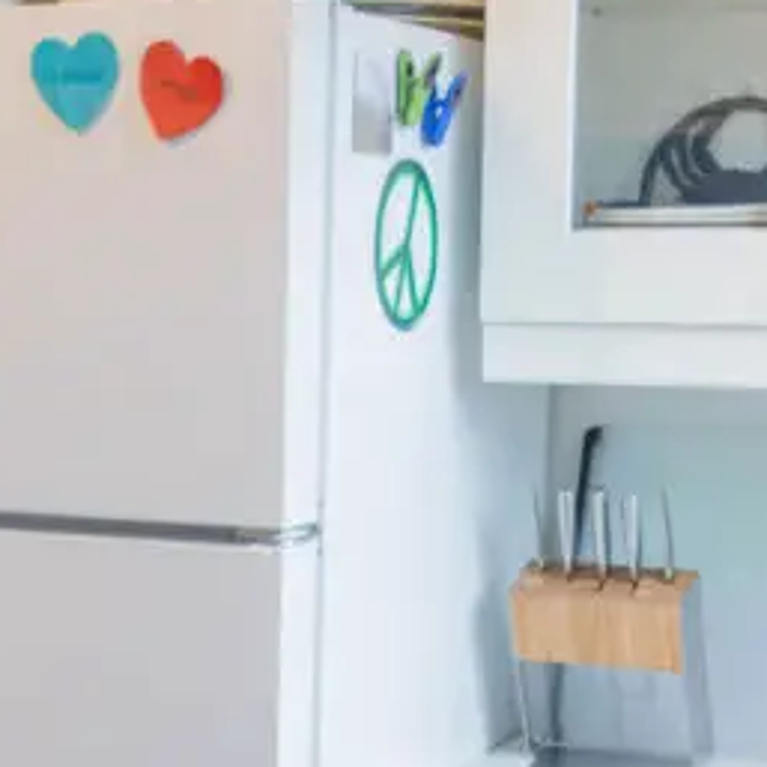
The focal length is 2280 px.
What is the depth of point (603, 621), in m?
2.37
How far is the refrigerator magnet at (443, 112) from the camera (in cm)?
220.9
